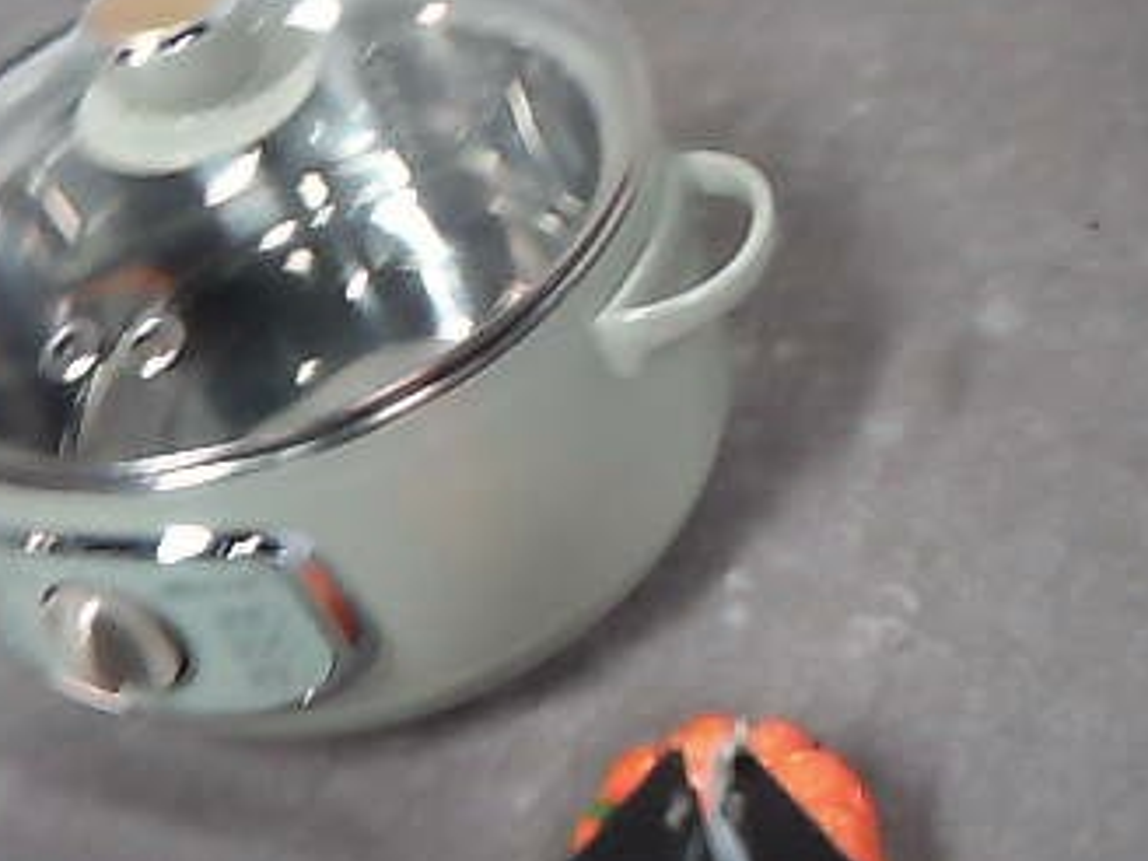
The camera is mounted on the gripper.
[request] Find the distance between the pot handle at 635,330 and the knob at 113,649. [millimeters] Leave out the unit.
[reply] 159
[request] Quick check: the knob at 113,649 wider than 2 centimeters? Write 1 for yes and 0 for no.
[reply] 1
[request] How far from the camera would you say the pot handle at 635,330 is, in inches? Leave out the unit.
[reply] 16.3
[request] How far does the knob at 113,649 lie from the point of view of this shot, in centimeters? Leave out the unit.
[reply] 41.2
